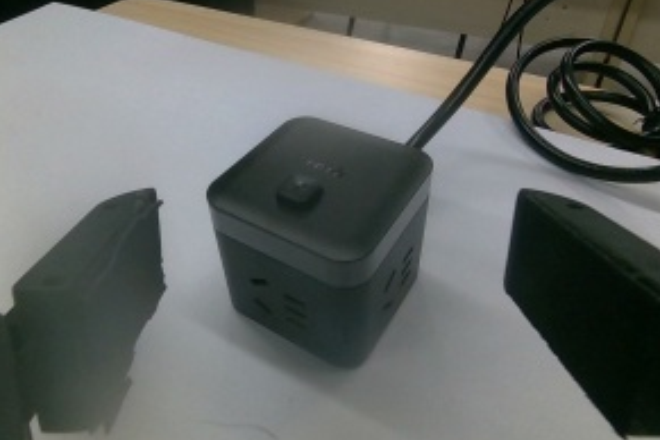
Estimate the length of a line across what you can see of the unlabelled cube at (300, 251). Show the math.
Actual size ≈ 7.8 cm
Endpoints: (261, 322), (367, 135)
Size in the image = √((367 − 261)² + (322 − 135)²) = 215 px
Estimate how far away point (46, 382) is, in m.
0.07
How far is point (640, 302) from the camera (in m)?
0.07
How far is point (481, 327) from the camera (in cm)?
17.9
